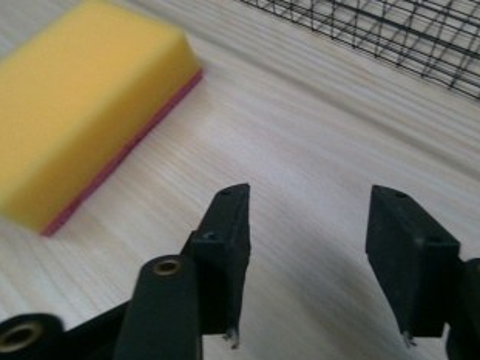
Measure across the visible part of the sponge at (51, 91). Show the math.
True size ≈ 7.2 cm
Edge pixels: (12, 54), (122, 158)
Size in the image = sqrt((122 - 12)^2 + (158 - 54)^2) = 151 px
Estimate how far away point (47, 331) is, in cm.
5.3
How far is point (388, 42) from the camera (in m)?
0.176
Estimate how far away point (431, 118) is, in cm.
15.2
